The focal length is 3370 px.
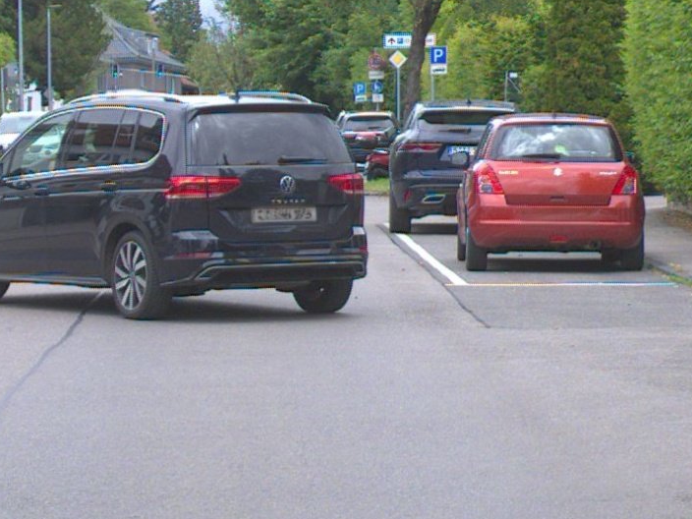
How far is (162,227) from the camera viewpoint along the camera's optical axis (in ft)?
81.3

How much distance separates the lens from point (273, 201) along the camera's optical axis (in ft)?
78.5

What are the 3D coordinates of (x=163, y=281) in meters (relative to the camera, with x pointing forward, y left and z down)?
(24.56, 1.33, 0.16)

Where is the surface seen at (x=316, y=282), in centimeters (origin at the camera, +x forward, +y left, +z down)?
(2425, 22, 16)

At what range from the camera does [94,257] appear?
25839 millimetres

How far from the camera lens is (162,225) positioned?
968 inches

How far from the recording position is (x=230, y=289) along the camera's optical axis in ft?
80.0

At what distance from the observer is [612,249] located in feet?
104

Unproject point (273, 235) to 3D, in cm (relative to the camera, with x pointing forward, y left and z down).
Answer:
(2399, 52, -17)

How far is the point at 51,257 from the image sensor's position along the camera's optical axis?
1020 inches

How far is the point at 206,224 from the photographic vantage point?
2407 cm

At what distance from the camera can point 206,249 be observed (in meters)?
24.1

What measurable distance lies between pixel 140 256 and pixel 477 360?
5.07 meters
